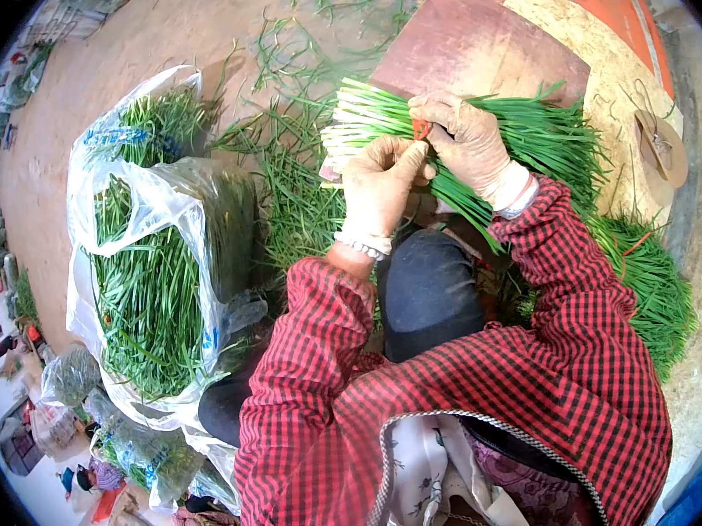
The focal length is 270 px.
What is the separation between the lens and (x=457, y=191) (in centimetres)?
30.5

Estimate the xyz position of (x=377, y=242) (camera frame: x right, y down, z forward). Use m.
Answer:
(0.026, -0.020, 0.262)

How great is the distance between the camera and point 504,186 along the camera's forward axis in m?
0.236

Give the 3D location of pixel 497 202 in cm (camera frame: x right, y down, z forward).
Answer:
(15.3, -6.5, 24.8)

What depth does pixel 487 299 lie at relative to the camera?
0.685 m

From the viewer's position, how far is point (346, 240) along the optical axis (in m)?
0.269

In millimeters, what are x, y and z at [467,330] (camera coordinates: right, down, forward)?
(136, 79, 290)

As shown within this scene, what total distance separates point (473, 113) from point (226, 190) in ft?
1.829

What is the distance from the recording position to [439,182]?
30.4 centimetres

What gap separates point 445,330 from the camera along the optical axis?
0.934 ft

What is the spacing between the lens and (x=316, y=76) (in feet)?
2.011

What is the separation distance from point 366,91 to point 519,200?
0.218 meters

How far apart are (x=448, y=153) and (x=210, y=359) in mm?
494

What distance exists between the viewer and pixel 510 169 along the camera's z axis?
9.17 inches

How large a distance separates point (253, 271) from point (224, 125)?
1.548ft

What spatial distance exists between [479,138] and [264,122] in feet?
2.156

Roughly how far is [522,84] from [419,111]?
225 mm

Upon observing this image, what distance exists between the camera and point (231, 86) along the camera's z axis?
65.4 centimetres
